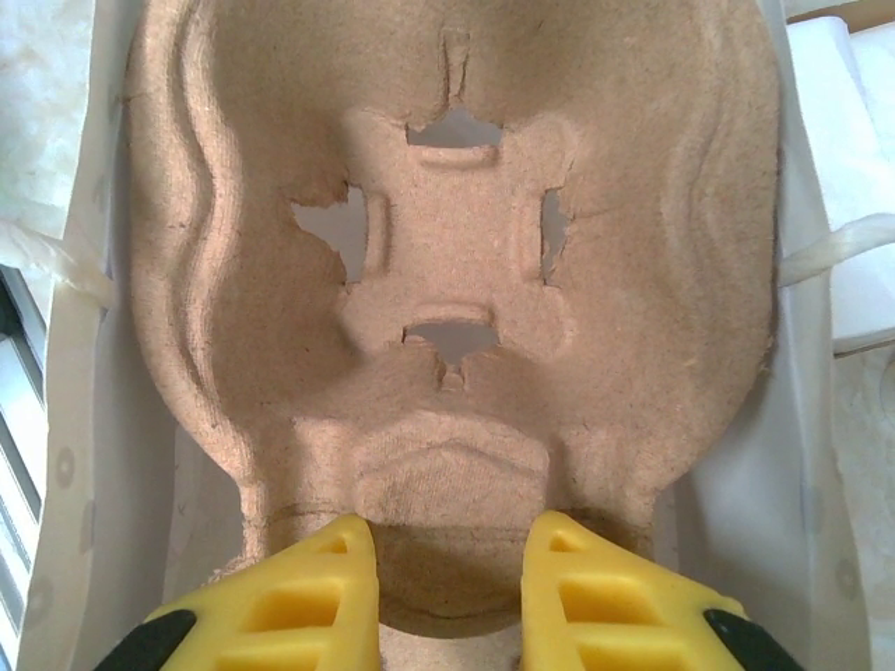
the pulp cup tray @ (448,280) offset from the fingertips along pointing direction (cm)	5.3
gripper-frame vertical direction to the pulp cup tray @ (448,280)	up
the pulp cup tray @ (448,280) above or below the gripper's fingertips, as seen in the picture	above
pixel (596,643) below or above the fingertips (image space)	below
